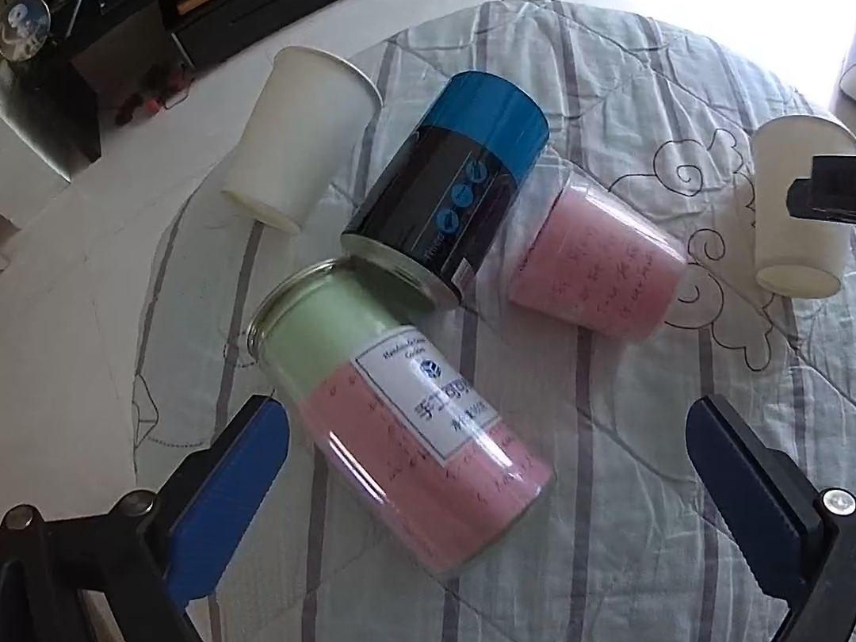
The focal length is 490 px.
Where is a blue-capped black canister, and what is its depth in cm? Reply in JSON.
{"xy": [430, 219], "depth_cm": 20.8}
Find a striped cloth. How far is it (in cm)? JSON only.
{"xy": [611, 626], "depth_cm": 18.2}
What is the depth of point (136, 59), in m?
1.378
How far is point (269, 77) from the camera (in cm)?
24.2
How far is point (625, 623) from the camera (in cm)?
18.2
